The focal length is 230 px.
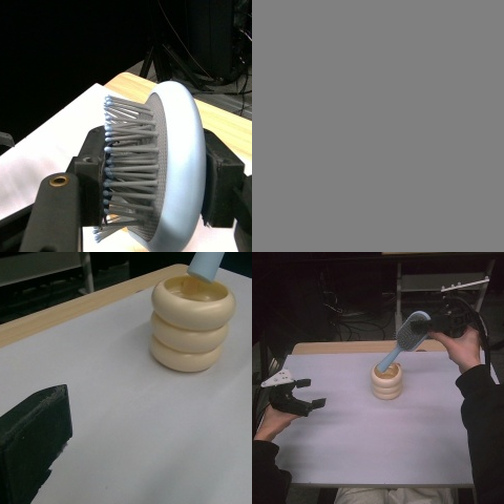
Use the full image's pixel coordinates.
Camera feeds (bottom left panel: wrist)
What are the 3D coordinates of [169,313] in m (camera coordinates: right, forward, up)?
(0.049, 0.250, 0.072)

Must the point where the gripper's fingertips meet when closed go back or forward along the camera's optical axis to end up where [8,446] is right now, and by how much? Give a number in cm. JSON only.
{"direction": "back", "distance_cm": 5.2}

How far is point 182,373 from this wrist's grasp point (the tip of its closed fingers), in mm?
200

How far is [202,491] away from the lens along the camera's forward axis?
195 mm

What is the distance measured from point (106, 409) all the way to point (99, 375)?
5.6 centimetres

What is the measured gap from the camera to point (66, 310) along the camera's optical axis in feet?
1.535

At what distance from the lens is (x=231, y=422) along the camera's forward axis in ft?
0.803

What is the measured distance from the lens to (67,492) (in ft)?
0.664

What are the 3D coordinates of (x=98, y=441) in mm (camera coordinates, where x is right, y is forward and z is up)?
(-27, 236, -64)

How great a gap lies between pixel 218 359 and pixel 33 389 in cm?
25.2

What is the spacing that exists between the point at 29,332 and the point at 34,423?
1.249 ft

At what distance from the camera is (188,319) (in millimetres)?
244

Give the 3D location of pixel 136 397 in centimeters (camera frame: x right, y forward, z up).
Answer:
(1.3, 27.5, -2.3)

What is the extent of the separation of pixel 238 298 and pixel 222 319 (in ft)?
0.915

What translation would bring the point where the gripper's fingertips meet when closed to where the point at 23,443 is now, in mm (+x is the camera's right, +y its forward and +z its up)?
(-54, -47, -10)

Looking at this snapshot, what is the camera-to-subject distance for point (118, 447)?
23.0 centimetres

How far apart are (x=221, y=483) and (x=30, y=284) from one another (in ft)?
7.015

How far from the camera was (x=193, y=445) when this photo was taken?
0.227 m

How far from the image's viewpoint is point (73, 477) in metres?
0.212

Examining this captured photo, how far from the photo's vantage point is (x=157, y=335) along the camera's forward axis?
0.934ft

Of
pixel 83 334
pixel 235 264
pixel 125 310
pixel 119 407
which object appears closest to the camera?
pixel 119 407

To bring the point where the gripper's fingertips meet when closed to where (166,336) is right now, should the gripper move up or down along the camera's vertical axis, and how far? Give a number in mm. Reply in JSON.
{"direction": "up", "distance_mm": 58}

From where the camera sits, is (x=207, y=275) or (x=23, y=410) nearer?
(x=23, y=410)

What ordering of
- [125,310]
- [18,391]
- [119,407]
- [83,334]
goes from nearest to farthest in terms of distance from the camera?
1. [119,407]
2. [18,391]
3. [83,334]
4. [125,310]

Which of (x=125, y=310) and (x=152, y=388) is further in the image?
(x=125, y=310)

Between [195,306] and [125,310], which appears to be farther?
[125,310]
